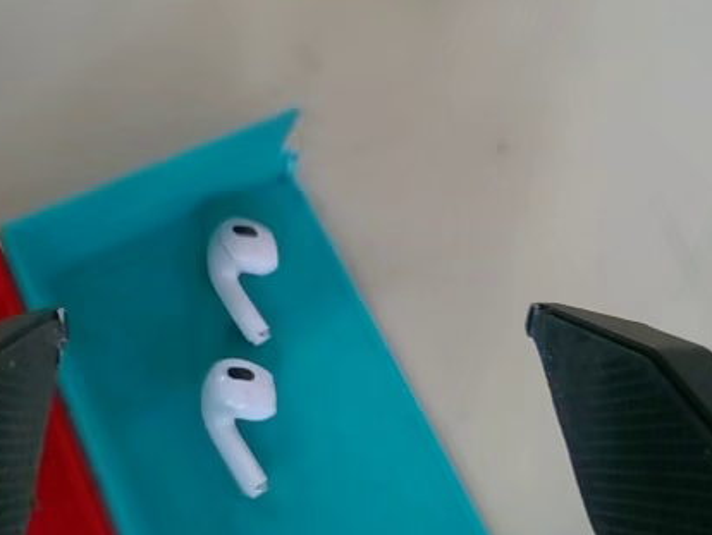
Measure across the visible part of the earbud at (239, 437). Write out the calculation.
Real size ≈ 3.2 cm
Edges: (239, 360), (239, 485)
Size in pixels = 485 - 360 = 125 px
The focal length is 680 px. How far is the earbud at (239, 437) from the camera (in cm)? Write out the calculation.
Distance = focal length × real size / size in pixels = 680 × 3.2 / 125 = 17.4 cm
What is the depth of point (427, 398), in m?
0.19
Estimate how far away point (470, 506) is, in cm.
18.0
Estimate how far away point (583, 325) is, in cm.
9.0
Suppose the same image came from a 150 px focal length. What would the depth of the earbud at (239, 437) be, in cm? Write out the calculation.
Distance = focal length × real size / size in pixels = 150 × 3.2 / 125 = 3.8 cm
